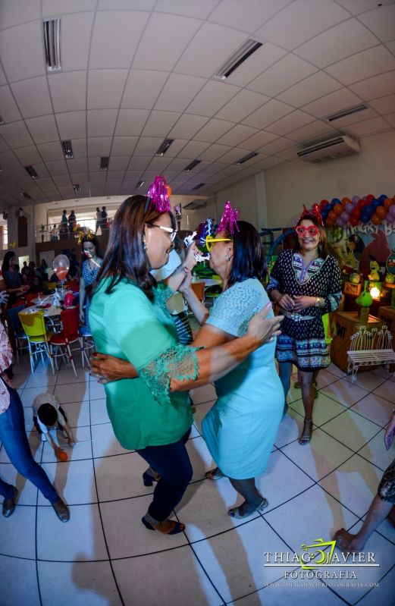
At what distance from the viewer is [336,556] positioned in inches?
52.0

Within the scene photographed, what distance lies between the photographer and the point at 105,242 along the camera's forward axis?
10.9 meters

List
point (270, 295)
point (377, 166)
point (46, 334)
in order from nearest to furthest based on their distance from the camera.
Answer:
point (270, 295), point (46, 334), point (377, 166)

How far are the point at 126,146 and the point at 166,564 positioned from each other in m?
6.38

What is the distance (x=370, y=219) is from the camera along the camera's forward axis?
198 inches

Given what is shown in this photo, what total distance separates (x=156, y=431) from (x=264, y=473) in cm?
120

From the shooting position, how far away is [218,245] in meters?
1.36

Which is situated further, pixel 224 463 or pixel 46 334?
pixel 46 334

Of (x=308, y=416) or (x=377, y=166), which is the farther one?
(x=377, y=166)

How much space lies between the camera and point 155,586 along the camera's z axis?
4.04 ft

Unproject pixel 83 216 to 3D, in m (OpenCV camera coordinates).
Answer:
(-8.55, -6.45, 19.48)

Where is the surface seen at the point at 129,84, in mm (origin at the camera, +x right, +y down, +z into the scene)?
(-930, -2975, 3557)

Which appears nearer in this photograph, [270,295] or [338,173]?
[270,295]

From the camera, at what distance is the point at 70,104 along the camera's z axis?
388 centimetres

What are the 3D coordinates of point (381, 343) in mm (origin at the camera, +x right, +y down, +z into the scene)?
(2268, 504, 3213)

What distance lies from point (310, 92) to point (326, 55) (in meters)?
0.82

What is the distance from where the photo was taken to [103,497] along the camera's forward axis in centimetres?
170

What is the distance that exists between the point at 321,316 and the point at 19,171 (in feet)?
25.0

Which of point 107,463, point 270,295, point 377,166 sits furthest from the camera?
point 377,166

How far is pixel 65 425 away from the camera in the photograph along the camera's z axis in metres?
2.10

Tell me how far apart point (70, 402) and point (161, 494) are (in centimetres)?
202

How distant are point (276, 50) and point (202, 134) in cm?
228

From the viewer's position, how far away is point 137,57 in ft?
10.2
